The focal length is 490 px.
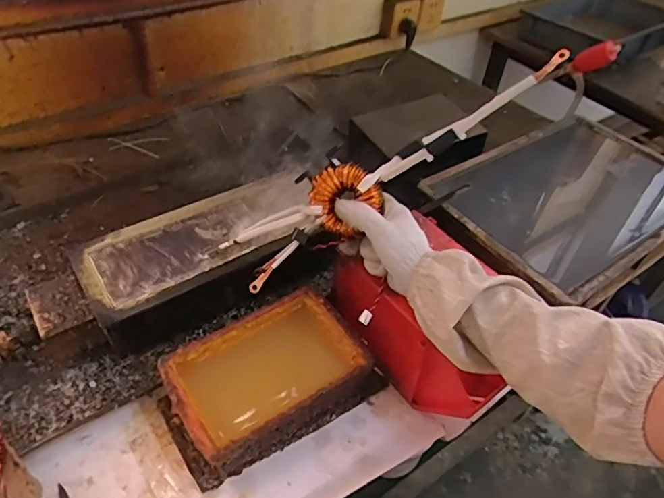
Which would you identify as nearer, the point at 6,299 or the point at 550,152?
the point at 6,299

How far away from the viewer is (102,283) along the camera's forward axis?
1.870 ft

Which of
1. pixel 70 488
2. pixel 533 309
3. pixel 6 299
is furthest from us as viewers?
pixel 6 299

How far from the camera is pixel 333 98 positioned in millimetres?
1136

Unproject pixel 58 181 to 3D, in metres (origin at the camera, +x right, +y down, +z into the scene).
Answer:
(-0.463, -0.115, 0.832)

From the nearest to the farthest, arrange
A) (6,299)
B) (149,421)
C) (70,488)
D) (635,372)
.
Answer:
(635,372)
(70,488)
(149,421)
(6,299)

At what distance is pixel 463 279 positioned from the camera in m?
0.46

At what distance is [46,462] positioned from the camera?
503mm

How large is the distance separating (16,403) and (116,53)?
656mm

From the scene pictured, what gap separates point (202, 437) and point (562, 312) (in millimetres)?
347

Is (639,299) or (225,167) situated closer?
(225,167)

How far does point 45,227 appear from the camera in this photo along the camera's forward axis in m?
0.74

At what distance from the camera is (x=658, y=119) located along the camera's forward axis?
3.567 feet

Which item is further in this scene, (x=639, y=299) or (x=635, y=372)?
(x=639, y=299)

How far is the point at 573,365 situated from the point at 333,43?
106.1 cm

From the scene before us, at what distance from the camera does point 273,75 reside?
1.11m

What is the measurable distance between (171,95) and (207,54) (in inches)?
4.44

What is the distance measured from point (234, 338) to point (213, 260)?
0.10m

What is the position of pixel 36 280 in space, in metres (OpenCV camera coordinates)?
(-0.401, 0.043, 0.667)

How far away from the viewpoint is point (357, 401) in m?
0.57

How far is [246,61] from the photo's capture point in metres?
1.08

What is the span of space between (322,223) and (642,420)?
34.4 centimetres

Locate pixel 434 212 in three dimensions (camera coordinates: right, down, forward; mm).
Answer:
(158, -56, 754)
